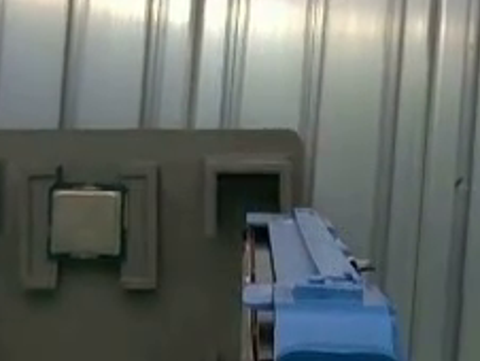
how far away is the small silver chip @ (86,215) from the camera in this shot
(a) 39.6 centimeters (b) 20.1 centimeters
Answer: (a)
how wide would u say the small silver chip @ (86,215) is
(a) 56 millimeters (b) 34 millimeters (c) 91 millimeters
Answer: (b)
